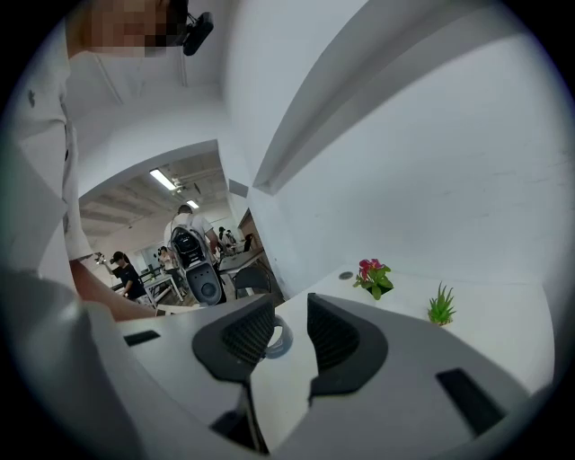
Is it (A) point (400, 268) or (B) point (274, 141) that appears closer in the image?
(A) point (400, 268)

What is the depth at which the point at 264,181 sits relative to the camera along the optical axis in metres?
1.186

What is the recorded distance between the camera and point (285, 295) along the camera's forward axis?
1377 millimetres

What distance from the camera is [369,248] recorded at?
519 millimetres

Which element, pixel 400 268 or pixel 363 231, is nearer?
pixel 400 268

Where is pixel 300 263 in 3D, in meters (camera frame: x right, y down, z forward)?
(0.100, 0.331, 1.231)

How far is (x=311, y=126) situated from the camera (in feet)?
1.769

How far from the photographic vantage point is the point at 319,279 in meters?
1.016

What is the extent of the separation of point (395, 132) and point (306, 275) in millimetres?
1165

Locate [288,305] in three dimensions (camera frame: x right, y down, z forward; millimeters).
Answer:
(-3, 317, 509)

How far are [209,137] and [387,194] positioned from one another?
156.5 centimetres

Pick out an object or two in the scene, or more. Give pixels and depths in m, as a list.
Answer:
- roll [284, 346]: 0.212 m

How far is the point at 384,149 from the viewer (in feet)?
1.092

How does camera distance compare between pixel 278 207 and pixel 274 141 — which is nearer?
pixel 274 141

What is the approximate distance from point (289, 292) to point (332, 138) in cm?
129.4

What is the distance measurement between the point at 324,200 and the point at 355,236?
0.759 feet

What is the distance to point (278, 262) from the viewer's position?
124.9cm

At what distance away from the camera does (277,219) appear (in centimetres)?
125.9
